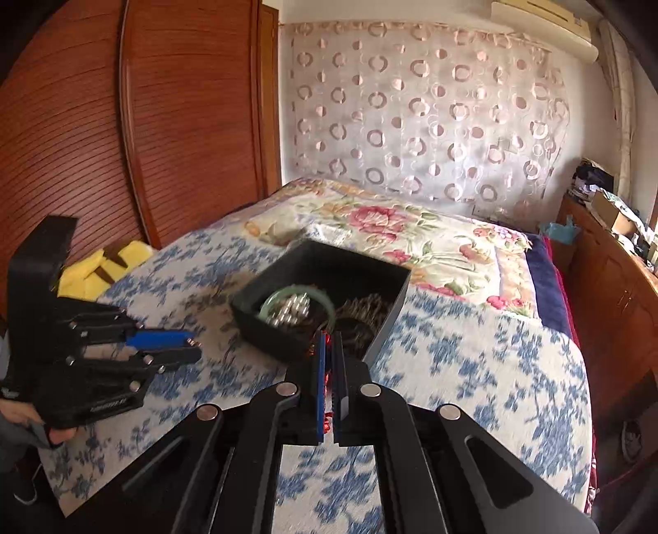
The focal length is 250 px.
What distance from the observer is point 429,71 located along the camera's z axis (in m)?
1.257

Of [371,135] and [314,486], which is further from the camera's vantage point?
[371,135]

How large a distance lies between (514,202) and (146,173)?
2.248 m

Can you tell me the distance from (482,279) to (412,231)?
14.99 inches

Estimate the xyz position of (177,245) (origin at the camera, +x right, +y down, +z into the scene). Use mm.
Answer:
(-276, -58, 404)

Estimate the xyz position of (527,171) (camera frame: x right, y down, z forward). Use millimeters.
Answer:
(1476, -780, 1315)

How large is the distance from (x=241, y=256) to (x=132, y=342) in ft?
0.775

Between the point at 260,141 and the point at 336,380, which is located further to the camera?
the point at 260,141

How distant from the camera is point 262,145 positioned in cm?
121.0

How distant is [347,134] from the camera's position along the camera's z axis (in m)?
1.828

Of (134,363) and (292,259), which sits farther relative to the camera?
(292,259)

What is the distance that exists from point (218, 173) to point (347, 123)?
49.58 inches

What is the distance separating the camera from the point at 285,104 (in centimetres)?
185.4

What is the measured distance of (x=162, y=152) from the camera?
0.716 meters

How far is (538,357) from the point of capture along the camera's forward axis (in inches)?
8.09

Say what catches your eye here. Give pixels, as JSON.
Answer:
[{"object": "wooden wardrobe", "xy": [123, 123]}]

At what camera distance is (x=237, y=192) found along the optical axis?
3.878 feet

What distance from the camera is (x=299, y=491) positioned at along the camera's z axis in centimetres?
13.2
